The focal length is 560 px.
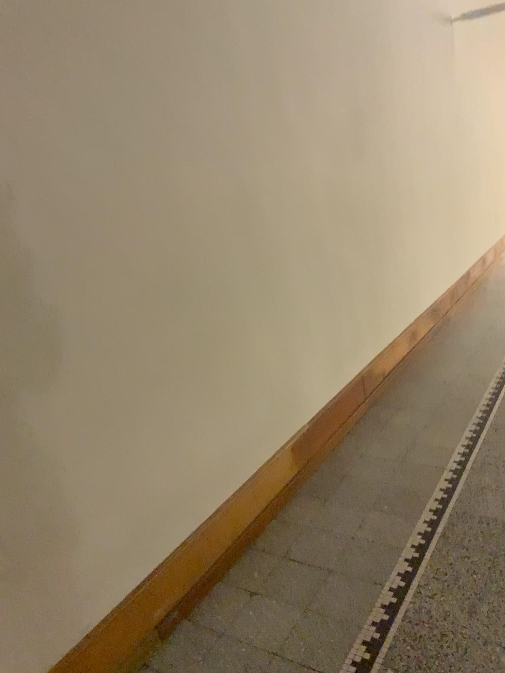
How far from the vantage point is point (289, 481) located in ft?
8.33

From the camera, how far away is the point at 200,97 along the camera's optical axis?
1999 millimetres

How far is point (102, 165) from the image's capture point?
1626 mm

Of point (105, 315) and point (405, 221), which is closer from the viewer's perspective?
point (105, 315)

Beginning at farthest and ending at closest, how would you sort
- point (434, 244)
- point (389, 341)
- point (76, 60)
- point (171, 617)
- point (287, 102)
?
1. point (434, 244)
2. point (389, 341)
3. point (287, 102)
4. point (171, 617)
5. point (76, 60)

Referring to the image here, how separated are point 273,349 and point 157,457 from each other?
0.81 m

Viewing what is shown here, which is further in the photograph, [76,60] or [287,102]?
[287,102]

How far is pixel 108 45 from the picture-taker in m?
1.62

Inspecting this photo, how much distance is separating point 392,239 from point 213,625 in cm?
264

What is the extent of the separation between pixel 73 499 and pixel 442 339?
3.35 meters

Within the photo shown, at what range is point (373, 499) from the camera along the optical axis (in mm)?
2396

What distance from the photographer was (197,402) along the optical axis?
203cm

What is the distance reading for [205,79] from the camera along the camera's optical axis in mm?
2020

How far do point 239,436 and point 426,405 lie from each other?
143 centimetres

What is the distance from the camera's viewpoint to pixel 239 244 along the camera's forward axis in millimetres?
2230

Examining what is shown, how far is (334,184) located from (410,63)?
1.70 m

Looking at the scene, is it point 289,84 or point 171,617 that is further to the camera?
point 289,84

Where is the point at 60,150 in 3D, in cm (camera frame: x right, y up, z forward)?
(-51, 48, 150)

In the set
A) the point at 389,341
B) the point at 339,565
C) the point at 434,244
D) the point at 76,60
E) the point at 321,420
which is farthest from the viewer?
the point at 434,244

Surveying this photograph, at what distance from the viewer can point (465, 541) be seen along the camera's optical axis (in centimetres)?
206

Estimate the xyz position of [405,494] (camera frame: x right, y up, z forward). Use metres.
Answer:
(0.66, -0.71, 2.40)

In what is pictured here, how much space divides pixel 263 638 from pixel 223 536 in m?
0.43

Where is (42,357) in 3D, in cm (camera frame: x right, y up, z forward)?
(-55, -7, 146)
